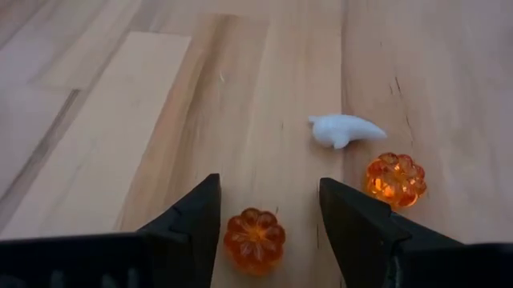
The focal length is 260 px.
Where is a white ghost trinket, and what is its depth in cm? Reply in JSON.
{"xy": [339, 128], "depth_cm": 11.8}
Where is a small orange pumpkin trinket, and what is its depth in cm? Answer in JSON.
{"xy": [255, 233], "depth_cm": 9.9}
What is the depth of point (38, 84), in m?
0.144
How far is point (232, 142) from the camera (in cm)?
12.6
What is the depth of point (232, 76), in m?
0.146
